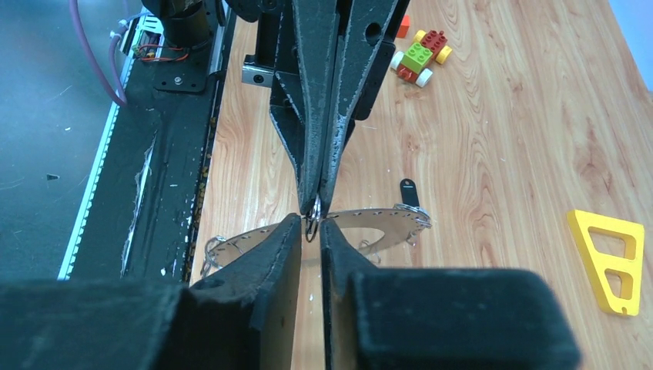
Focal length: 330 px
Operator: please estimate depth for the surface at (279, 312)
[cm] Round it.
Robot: 9 cm
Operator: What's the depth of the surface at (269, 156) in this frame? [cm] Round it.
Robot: 44 cm
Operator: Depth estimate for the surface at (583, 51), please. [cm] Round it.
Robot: 59 cm
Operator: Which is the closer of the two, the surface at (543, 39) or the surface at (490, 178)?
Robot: the surface at (490, 178)
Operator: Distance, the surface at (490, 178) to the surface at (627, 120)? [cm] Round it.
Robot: 29 cm
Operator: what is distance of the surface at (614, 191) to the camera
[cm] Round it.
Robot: 48 cm
